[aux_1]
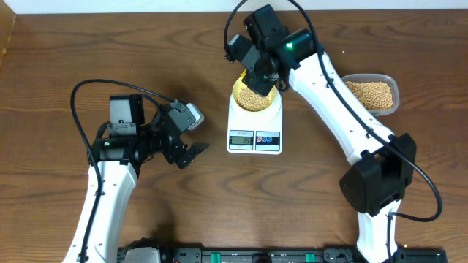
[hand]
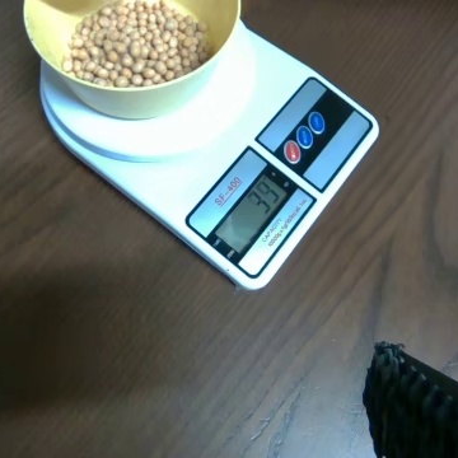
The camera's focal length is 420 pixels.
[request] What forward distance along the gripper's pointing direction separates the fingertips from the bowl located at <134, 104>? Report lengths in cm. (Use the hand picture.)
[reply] Approx. 16.3 centimeters.
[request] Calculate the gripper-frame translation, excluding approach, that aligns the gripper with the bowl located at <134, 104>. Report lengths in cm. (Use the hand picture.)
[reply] 2.5 centimeters left; 3.4 centimeters up.
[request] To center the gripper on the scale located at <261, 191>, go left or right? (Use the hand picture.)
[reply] Right.
